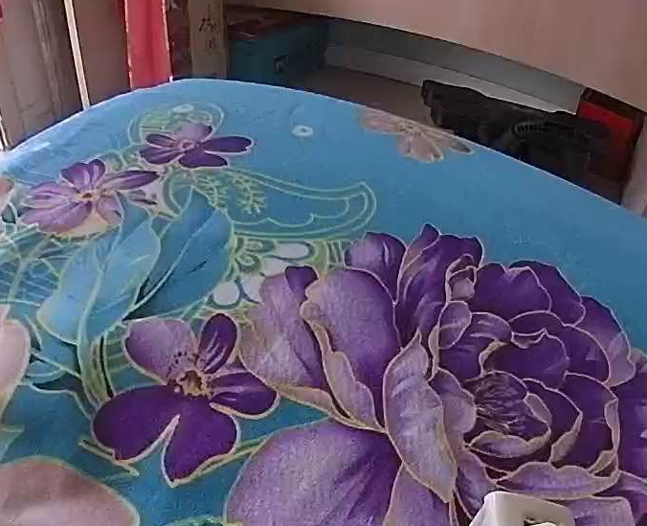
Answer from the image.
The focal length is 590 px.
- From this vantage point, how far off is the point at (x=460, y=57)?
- 1524 millimeters.
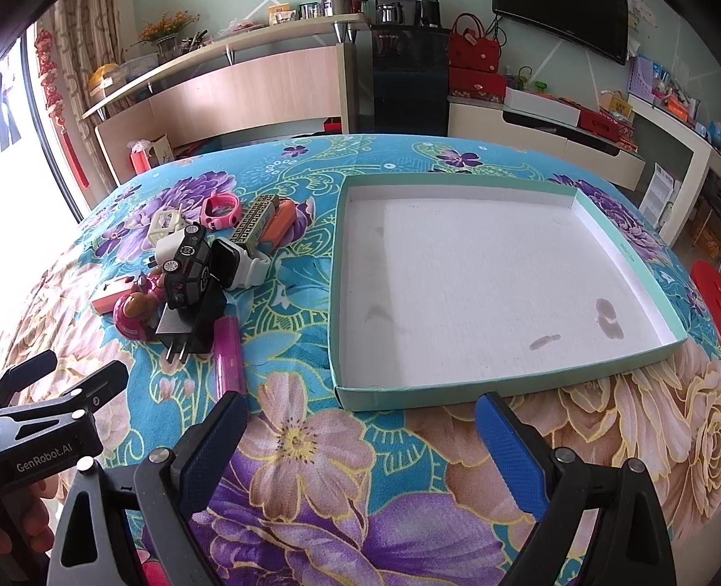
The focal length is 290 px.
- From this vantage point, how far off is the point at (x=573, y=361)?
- 161 millimeters.
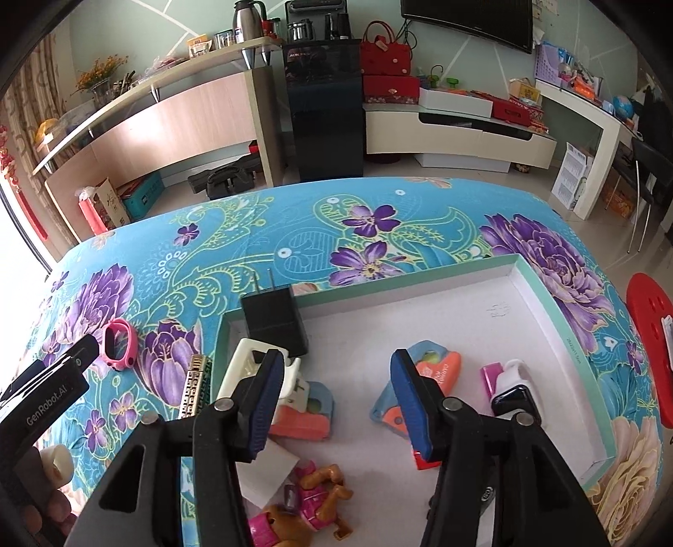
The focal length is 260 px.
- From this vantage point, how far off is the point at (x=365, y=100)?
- 1061 millimeters.
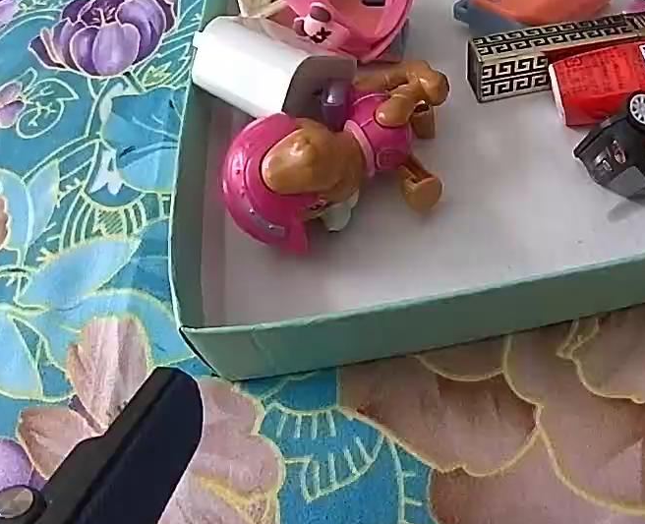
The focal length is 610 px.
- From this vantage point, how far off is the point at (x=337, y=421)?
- 159 millimeters.
